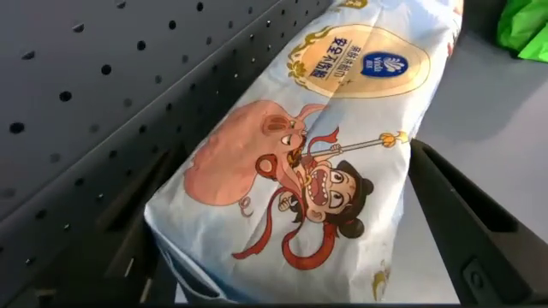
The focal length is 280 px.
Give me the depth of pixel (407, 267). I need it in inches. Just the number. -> 6.7
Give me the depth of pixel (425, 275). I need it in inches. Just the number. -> 6.6
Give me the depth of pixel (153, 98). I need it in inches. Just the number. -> 7.3
